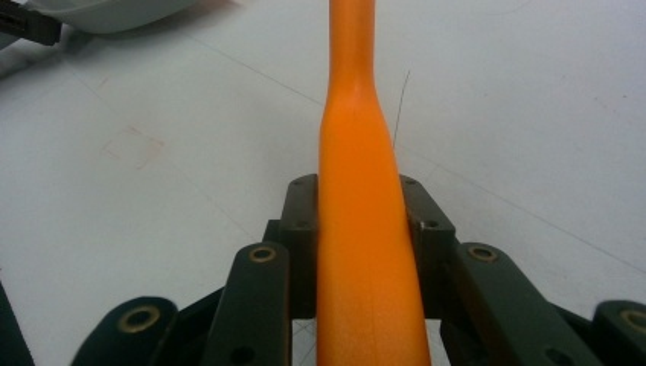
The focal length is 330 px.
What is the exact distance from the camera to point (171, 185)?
200 millimetres

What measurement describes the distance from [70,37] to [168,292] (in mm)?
311

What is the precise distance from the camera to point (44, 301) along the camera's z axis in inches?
6.73

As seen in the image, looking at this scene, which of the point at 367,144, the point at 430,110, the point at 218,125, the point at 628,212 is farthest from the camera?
the point at 218,125

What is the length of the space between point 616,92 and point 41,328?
327mm

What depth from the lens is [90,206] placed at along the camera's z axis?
0.202 metres

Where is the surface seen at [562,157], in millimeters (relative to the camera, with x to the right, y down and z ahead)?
(122, -13, 167)

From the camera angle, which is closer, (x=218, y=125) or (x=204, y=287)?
(x=204, y=287)

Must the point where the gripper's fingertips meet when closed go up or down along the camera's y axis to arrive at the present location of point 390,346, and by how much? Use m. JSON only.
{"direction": "down", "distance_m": 0.025}

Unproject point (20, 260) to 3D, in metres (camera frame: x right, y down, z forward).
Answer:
(-0.173, 0.044, 0.188)

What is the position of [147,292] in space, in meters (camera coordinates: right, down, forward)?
(-0.087, 0.055, 0.164)

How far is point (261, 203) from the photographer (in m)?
0.182

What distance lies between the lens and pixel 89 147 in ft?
0.762

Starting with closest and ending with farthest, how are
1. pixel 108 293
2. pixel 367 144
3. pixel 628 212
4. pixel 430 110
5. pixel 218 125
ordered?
pixel 367 144
pixel 628 212
pixel 108 293
pixel 430 110
pixel 218 125

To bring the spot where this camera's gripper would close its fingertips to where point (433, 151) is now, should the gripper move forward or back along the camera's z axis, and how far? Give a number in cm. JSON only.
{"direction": "forward", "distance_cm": 6.9}

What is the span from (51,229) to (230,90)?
0.142 meters

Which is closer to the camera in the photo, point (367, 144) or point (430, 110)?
point (367, 144)

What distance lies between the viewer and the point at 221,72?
0.255m

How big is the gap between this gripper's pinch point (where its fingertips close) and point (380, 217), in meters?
0.031

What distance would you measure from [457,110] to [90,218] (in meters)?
0.227

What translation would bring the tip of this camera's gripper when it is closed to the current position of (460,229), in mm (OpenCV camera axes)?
(56, 15, 43)

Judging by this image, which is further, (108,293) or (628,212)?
(108,293)

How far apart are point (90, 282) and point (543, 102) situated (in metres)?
0.267

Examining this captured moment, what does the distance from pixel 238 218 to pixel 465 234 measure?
0.376 ft

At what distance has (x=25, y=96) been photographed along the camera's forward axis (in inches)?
11.13

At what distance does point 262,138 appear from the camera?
0.209 m

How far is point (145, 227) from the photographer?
0.609 ft
